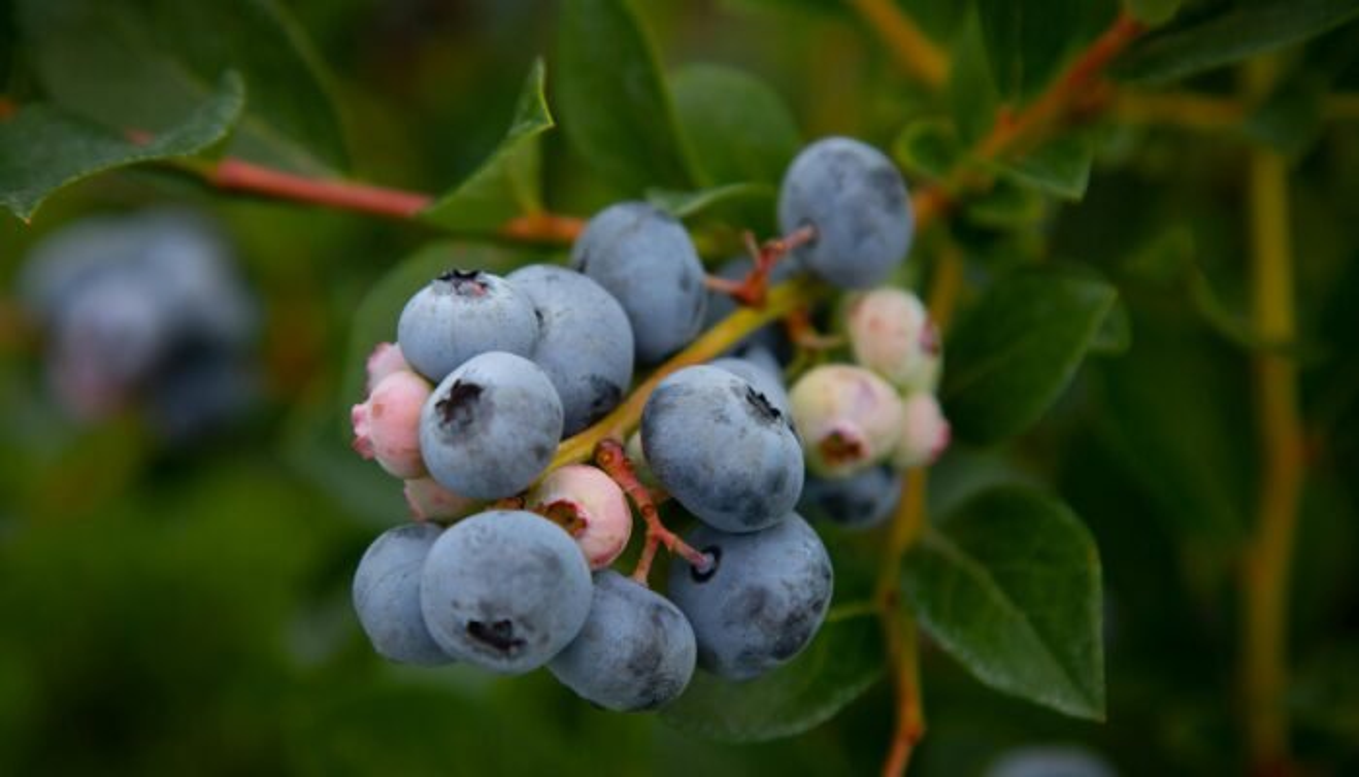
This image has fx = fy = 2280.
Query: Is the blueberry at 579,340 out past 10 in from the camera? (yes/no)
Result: No.
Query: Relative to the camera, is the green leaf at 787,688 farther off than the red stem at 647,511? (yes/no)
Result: Yes.
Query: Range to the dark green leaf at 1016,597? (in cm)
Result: 23.1 cm.
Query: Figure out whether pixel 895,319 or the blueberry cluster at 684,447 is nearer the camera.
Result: The blueberry cluster at 684,447.
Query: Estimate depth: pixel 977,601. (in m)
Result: 0.234 m.
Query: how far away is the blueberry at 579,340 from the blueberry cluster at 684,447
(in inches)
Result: 0.6 in.
